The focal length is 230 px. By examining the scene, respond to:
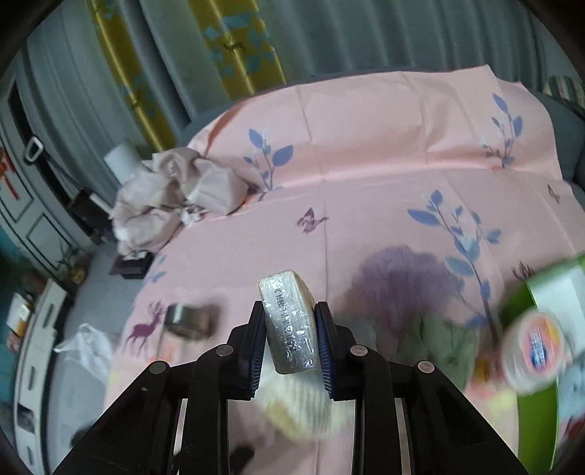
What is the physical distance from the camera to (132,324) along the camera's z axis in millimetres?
331

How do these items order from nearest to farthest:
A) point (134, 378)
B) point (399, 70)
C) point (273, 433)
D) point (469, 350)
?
1. point (469, 350)
2. point (273, 433)
3. point (134, 378)
4. point (399, 70)

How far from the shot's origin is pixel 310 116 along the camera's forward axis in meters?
0.40

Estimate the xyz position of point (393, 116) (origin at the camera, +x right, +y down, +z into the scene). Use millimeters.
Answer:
(205, -267, 361)

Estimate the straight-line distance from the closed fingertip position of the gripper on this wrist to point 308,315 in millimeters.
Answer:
23

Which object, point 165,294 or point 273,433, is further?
point 165,294

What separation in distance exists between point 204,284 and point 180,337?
97 millimetres

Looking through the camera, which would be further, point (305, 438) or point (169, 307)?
point (169, 307)

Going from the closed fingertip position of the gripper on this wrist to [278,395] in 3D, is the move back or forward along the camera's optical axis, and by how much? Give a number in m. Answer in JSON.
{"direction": "forward", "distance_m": 0.056}

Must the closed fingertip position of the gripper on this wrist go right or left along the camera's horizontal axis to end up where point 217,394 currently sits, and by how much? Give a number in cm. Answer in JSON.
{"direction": "left", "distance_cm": 2.3}

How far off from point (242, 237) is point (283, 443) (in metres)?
0.33

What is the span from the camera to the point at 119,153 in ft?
2.30

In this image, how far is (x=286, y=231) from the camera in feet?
1.23

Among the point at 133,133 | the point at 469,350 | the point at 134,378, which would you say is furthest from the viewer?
the point at 133,133

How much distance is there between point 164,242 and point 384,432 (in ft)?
1.71

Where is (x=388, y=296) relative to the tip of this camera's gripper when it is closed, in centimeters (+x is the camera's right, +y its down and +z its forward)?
(10.0, 1.2, 8.7)

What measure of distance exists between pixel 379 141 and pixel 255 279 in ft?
1.17

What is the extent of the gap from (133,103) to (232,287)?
0.99 meters

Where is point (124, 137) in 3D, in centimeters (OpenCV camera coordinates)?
(-84.4, -56.8, 80.8)

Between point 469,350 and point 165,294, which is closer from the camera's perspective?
point 469,350

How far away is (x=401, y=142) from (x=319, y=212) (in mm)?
237

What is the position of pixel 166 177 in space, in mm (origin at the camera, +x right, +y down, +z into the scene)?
(-260, -152, 404)

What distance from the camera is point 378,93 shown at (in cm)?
35.2

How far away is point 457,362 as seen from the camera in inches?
5.97

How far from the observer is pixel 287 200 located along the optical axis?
0.43 m

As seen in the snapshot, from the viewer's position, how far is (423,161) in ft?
1.31

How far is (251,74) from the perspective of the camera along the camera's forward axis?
63.7cm
